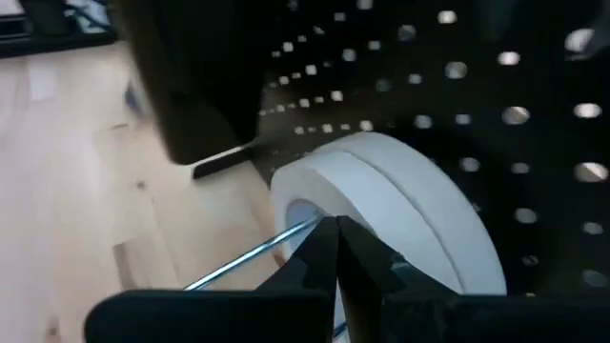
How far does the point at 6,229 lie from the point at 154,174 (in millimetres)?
133

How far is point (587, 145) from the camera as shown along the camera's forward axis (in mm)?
86

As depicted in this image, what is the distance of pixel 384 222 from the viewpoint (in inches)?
4.12

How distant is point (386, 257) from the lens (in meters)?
0.072

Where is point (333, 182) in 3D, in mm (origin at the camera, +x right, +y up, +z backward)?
(10, -4, -115)

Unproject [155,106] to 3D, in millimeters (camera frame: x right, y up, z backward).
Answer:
(-77, 34, -158)

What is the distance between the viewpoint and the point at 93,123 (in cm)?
36.7

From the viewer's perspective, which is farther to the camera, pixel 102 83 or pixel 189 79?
pixel 102 83

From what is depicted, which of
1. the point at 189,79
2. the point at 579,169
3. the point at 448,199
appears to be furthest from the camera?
the point at 189,79

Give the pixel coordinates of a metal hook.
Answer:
[250, 254]

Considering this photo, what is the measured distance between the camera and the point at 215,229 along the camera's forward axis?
311 mm

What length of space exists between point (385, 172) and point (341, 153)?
2.1cm

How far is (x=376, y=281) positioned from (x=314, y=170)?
0.065 m

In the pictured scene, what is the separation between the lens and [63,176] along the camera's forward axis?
0.320 m

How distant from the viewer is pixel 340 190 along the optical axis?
0.112 meters

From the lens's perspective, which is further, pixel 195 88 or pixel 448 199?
pixel 195 88

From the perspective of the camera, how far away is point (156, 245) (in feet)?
0.960

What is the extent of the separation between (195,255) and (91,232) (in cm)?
10.1
